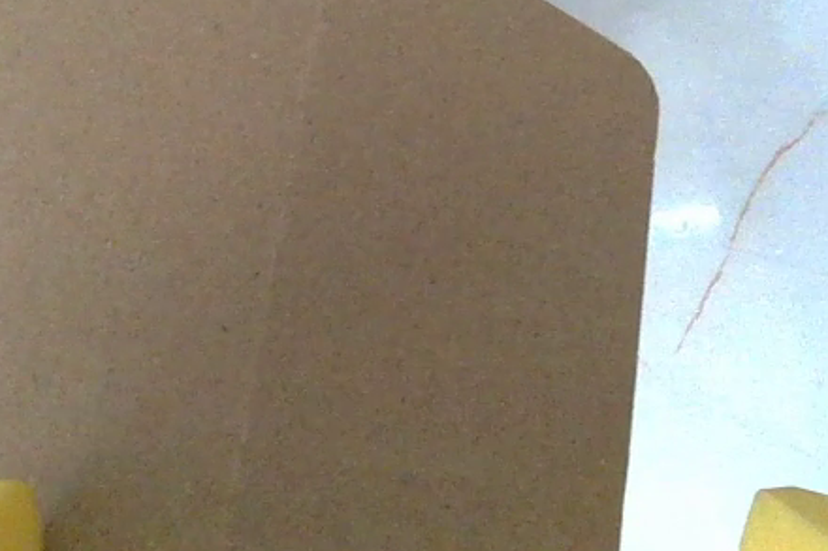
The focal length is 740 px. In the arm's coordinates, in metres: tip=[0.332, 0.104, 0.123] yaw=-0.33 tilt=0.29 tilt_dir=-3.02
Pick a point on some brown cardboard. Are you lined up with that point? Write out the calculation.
Brown cardboard: pixel (219, 213)
Spot straight below the gripper: (390, 519)
Gap right in the image ≈ -0.028 m
Gap up in the image ≈ 0.032 m
Image right, in the arm's axes = (cos(yaw), sin(yaw)) = (cos(-0.33), sin(-0.33)) = (0.946, -0.324)
Image up, in the arm's axes = (-sin(yaw), cos(yaw)) = (0.324, 0.946)
Move = gap right * image right + gap up * image up = -0.028 * (0.946, -0.324) + 0.032 * (0.324, 0.946) = (-0.016, 0.039) m
Goal = tip + move = (0.332, 0.104) + (-0.016, 0.039) = (0.316, 0.143) m
Length of the move = sqrt((-0.016)^2 + 0.039^2) = 0.042 m
Lined up (within 0.02 m)? 0.042 >= 0.02, so no
